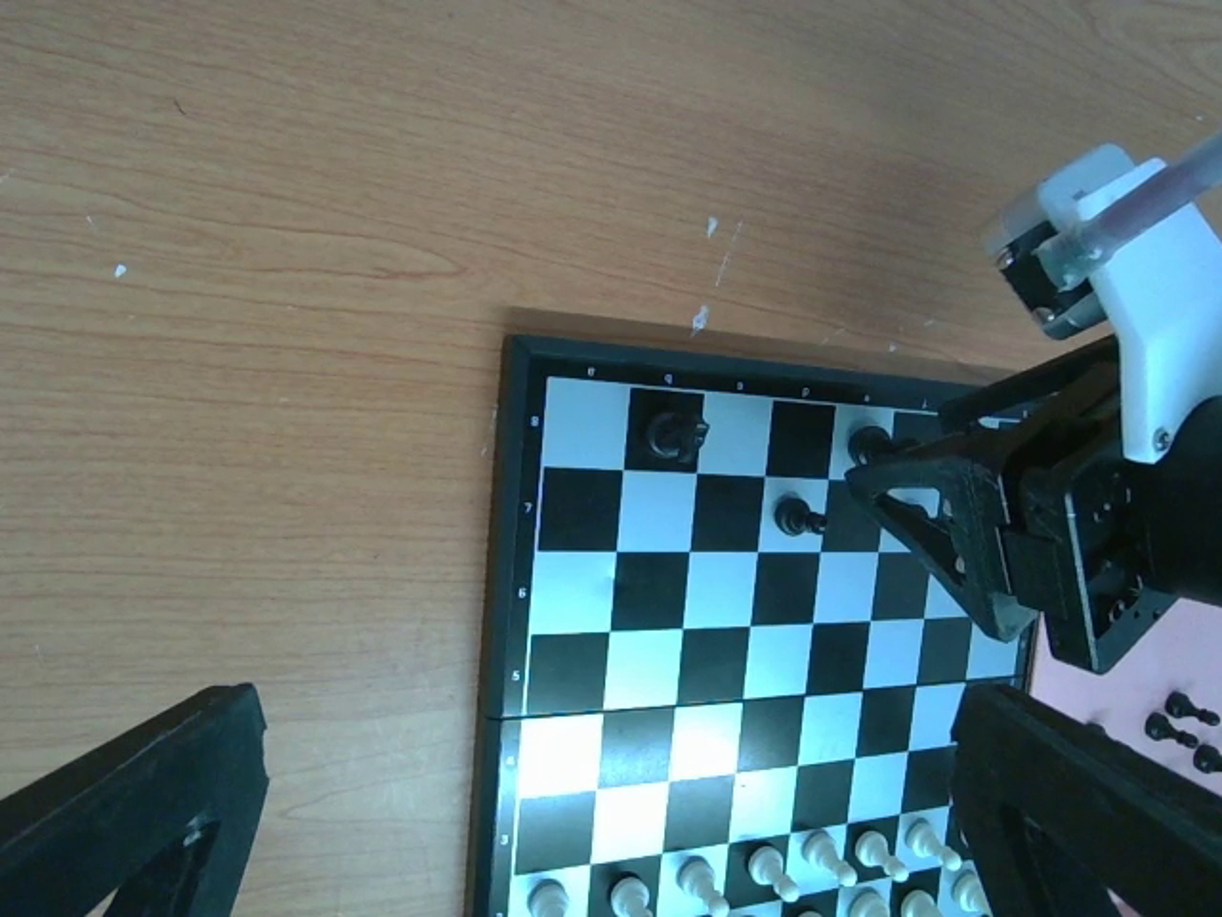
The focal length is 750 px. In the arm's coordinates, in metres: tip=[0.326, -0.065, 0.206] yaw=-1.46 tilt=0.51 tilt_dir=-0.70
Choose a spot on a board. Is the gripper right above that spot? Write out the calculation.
Board: at (711, 686)
Going straight down, the gripper lands at: (414, 511)
Gap right in the picture: about 0.116 m
Gap up in the picture: about -0.077 m
Picture right, in the arm's axes = (cos(yaw), sin(yaw)) = (cos(-1.46), sin(-1.46)) = (0.111, -0.994)
Picture up, in the arm's axes = (-sin(yaw), cos(yaw)) = (0.994, 0.111)
Move = gap right * picture right + gap up * picture up = 0.116 * (0.111, -0.994) + (-0.077) * (0.994, 0.111) = (-0.064, -0.124) m
Target = tip + move = (0.326, -0.065) + (-0.064, -0.124) = (0.262, -0.189) m
Length of the move = sqrt((-0.064)^2 + (-0.124)^2) = 0.140 m
Lined up (within 0.02 m)? 0.140 >= 0.02, so no
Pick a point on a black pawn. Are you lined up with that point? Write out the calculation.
Black pawn: at (795, 516)
Going straight down, the gripper lands at: (414, 511)
Gap right in the picture: about 0.150 m
Gap up in the picture: about -0.008 m
Picture right, in the arm's axes = (cos(yaw), sin(yaw)) = (cos(-1.46), sin(-1.46)) = (0.111, -0.994)
Picture up, in the arm's axes = (-sin(yaw), cos(yaw)) = (0.994, 0.111)
Move = gap right * picture right + gap up * picture up = 0.150 * (0.111, -0.994) + (-0.008) * (0.994, 0.111) = (0.009, -0.150) m
Target = tip + move = (0.326, -0.065) + (0.009, -0.150) = (0.335, -0.215) m
Length of the move = sqrt(0.009^2 + (-0.150)^2) = 0.150 m
Lined up (within 0.02 m)? 0.150 >= 0.02, so no
